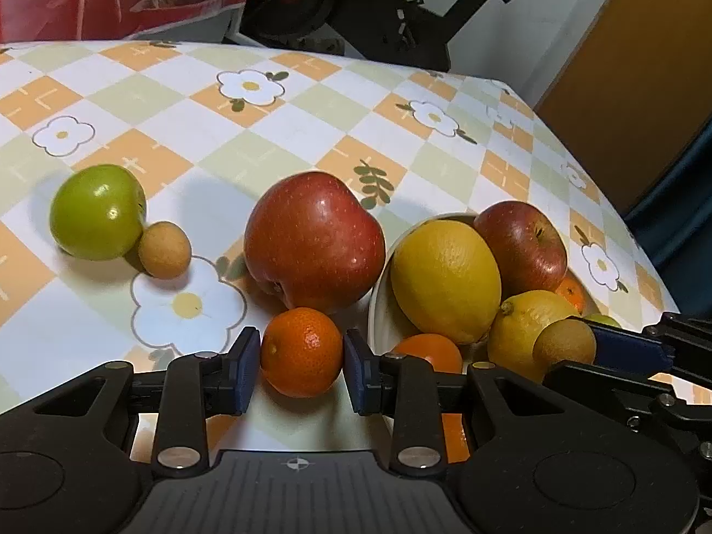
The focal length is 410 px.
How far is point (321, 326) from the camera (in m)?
0.14
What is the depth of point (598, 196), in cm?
39.3
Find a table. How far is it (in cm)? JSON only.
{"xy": [7, 200], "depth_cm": 18.7}
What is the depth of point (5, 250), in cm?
17.0
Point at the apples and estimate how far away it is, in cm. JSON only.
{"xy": [314, 241], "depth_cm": 16.7}
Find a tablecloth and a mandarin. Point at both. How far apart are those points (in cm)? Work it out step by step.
Tablecloth: pixel (7, 157), depth ≈ 20.4 cm
Mandarin: pixel (302, 351), depth ≈ 13.9 cm
Difference across the image ≈ 20.5 cm
Depth difference = 20.4 - 13.9 = 6.5 cm
Total distance = sqrt(difference across the image^2 + depth difference^2) = sqrt(20.5^2 + 6.5^2) = 21.5 cm
